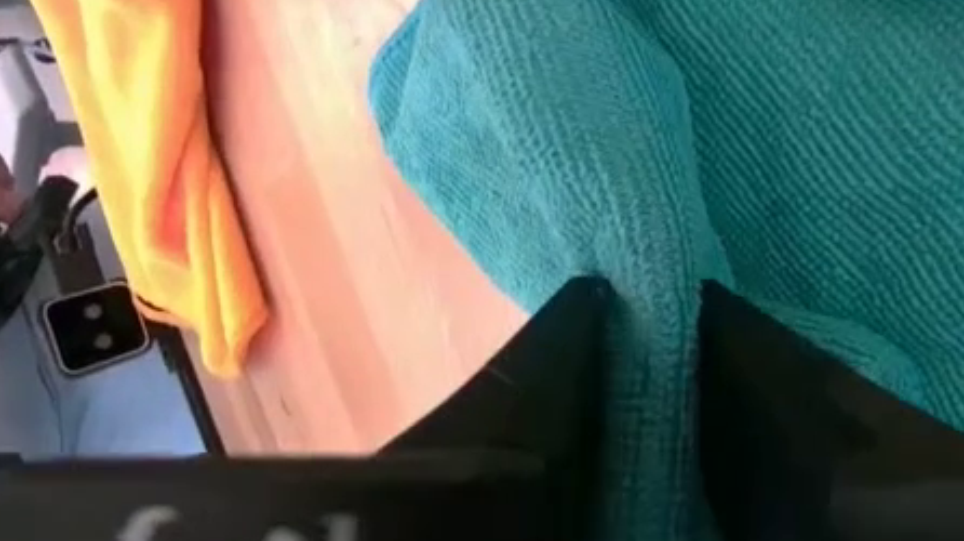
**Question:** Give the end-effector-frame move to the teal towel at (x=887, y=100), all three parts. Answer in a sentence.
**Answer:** Seen from the gripper's frame, the fingertips reach the teal towel by moving 35 millimetres to the right, 33 millimetres up and 7 millimetres forward.

